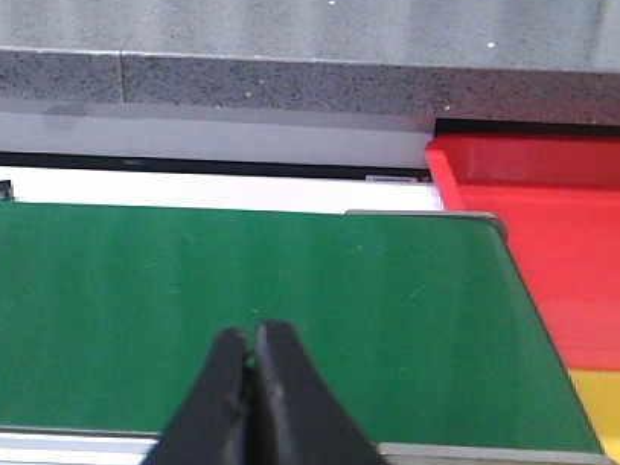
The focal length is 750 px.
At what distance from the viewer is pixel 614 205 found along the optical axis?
543 mm

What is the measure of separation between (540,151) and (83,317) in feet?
1.192

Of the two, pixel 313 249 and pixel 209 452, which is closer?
pixel 209 452

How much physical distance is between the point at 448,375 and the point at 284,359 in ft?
0.640

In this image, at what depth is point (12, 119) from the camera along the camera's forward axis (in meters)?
0.547

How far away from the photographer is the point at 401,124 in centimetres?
54.5

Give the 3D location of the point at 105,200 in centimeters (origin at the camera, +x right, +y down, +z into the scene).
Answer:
(-14.5, -2.2, 52.2)

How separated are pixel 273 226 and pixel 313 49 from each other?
0.204 m

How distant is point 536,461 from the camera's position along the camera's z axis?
25.3cm

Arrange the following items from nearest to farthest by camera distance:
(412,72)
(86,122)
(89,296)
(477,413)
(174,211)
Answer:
(477,413) < (89,296) < (174,211) < (412,72) < (86,122)

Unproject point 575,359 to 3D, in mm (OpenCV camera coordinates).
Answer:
(118, 56, 356)

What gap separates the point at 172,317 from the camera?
304 millimetres

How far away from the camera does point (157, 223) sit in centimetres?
36.4

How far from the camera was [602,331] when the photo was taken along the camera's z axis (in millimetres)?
418

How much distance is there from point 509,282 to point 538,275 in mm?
131

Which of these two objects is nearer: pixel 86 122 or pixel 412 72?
pixel 412 72

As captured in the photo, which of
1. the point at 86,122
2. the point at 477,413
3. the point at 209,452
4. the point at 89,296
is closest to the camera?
the point at 209,452

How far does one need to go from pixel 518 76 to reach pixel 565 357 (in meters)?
0.221

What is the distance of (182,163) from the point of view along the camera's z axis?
0.571 meters

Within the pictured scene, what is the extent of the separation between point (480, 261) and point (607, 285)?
14.1 cm

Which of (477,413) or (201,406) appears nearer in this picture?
(201,406)

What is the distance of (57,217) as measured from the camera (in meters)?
0.363

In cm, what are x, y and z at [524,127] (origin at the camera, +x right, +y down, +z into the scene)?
(15.2, -7.5, 54.5)
